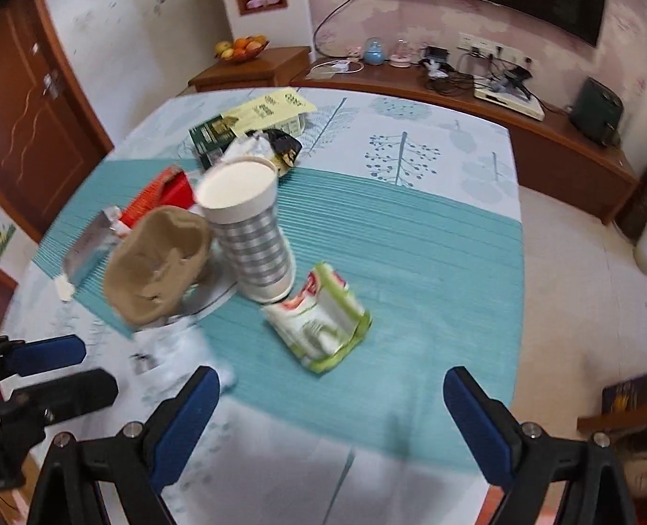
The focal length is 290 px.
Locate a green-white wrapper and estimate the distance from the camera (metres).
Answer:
[321, 326], 0.190 metres

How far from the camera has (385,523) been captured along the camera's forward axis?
0.397ft

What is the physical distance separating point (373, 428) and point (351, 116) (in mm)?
359

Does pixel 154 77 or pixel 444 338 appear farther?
pixel 154 77

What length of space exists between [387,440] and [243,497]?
4.11 inches

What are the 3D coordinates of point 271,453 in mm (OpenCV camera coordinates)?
(-35, 123, 155)

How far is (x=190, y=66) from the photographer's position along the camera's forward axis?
2001 millimetres

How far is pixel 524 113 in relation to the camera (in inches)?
34.85

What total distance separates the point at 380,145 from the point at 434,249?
0.499 feet

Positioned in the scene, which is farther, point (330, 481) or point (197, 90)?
point (197, 90)

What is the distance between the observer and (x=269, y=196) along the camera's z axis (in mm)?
165

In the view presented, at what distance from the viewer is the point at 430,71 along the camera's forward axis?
0.994 metres

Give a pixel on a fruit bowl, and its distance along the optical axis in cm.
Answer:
(241, 53), 103.1 cm

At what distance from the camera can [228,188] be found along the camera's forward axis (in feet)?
0.542

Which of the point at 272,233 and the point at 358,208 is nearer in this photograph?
the point at 272,233

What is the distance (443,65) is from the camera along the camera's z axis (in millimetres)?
994

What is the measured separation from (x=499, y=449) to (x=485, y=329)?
14.4 cm

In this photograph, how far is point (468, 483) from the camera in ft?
0.418

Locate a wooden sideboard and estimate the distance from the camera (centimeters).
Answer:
(542,137), 87.6 centimeters

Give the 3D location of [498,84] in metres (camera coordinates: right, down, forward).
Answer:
(0.738, -0.789, 0.897)
